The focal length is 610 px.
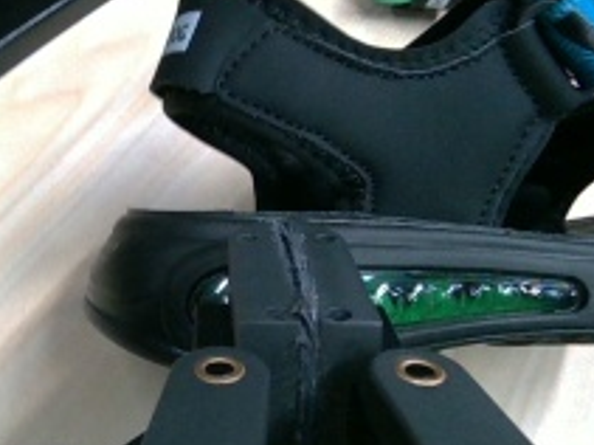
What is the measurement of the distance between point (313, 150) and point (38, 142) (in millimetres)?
114

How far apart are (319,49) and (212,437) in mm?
87

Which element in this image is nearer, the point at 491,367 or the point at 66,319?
the point at 66,319

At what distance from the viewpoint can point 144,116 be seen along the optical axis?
21.7 cm

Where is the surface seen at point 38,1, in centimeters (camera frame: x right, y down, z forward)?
(-9.5, -8.1, 21.6)

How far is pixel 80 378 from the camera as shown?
163mm

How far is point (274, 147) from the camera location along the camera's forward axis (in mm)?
128

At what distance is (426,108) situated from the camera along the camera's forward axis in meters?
0.137

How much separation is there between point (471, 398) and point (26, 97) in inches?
7.42

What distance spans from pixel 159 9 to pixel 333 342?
20.7cm

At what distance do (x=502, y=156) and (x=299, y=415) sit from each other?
8.9 cm

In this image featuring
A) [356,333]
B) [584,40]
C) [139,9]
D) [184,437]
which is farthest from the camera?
[139,9]

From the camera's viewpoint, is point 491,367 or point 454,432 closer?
point 454,432

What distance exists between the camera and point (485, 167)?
0.145 meters

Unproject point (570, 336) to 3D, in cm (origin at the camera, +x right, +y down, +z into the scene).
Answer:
(5.2, 2.2, 12.3)

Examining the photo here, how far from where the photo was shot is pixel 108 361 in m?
0.168

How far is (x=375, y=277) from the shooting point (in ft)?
0.361

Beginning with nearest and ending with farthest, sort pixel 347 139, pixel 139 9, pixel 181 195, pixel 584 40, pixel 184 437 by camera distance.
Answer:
pixel 184 437, pixel 347 139, pixel 584 40, pixel 181 195, pixel 139 9

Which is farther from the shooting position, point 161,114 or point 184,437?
point 161,114

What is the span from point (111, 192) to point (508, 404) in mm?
145

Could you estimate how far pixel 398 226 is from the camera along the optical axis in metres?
0.115

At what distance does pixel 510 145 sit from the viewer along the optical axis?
14.6 centimetres

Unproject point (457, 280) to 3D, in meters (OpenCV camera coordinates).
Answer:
(0.028, 0.010, 0.113)
